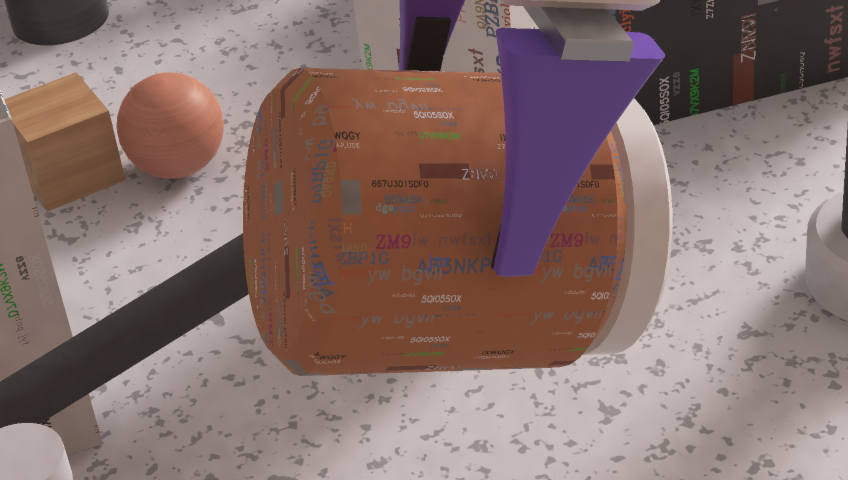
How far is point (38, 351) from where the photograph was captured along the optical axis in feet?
2.66

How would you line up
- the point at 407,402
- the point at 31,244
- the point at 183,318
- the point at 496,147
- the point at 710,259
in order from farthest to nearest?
the point at 710,259
the point at 407,402
the point at 31,244
the point at 183,318
the point at 496,147

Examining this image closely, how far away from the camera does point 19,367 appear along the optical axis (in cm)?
81.2

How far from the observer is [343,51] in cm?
109.3

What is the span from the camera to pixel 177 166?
983mm

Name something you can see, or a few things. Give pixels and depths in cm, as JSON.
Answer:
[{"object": "jar", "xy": [421, 228], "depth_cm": 50.4}]

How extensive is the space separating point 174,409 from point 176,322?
0.489ft

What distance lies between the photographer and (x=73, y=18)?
3.676 ft

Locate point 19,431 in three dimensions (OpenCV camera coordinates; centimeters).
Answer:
(-12.5, 5.9, 57.7)

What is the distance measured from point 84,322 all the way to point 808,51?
40.9cm

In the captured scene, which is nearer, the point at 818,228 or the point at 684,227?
the point at 818,228

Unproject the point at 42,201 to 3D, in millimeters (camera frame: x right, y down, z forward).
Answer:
(-203, -21, 997)

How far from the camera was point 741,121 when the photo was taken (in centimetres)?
100.3

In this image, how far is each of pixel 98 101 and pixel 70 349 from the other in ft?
0.98

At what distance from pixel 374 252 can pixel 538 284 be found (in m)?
0.05

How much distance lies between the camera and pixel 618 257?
52.7 cm

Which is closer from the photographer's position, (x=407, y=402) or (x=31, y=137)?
(x=407, y=402)

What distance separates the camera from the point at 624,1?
1.538ft
